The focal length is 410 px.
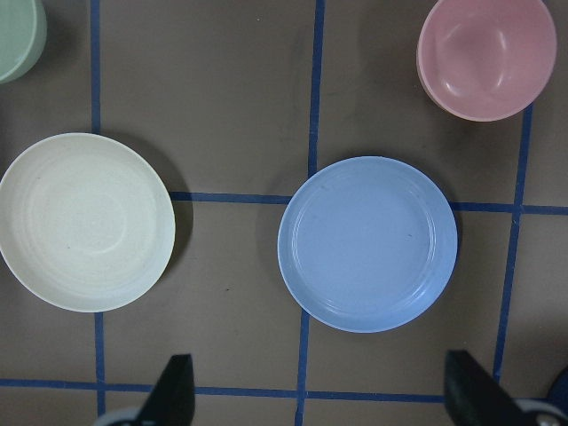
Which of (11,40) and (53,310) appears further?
(53,310)

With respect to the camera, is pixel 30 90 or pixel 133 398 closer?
pixel 30 90

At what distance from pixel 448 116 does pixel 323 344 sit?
30.4 centimetres

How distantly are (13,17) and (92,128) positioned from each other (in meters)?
0.142

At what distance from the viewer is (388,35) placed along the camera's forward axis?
452mm

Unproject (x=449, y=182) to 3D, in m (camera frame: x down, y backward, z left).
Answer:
(-0.035, -0.475, -0.188)

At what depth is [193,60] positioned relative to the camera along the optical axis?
0.456 metres

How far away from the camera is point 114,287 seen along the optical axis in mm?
478

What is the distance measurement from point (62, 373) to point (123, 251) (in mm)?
180

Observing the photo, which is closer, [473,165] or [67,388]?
[473,165]

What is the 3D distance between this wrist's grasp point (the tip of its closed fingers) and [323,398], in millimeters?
393

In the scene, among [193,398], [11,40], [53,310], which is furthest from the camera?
[53,310]

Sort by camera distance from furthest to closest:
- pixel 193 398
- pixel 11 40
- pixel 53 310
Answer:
pixel 53 310 → pixel 11 40 → pixel 193 398

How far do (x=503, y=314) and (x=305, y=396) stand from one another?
10.25 inches

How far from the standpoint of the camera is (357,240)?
48.1 cm

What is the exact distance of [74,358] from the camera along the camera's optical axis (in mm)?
505

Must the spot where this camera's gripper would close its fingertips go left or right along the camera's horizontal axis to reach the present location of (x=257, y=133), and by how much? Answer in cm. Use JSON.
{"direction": "left", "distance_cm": 4.4}

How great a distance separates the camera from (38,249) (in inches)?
18.67

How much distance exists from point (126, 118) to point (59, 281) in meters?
0.204

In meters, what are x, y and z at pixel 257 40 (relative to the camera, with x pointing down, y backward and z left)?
(-0.189, -0.453, 0.031)

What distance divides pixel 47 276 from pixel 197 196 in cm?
19.5

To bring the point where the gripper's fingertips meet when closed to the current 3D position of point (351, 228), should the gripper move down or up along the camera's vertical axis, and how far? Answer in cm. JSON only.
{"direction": "up", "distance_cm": 4.0}

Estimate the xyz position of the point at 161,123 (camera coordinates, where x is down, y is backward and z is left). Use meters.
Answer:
(-0.101, -0.465, 0.140)

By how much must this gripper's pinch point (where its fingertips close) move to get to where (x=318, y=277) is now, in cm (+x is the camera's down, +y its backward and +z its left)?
(1.8, -32.5, -2.6)

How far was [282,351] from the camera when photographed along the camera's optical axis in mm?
504

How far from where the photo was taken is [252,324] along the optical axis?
499 mm

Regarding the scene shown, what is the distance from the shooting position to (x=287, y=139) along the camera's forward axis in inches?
18.43
